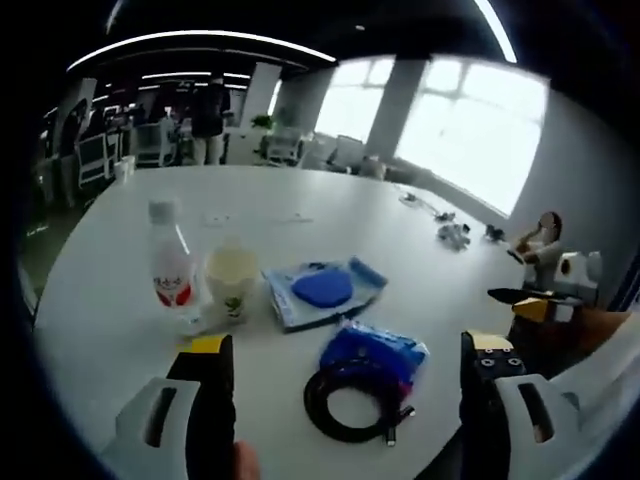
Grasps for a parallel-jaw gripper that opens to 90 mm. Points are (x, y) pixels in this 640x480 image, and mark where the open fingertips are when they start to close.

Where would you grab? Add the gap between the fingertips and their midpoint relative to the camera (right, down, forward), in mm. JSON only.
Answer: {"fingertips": [[200, 282], [264, 280]], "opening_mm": 90, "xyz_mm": [-142, 46, 250]}

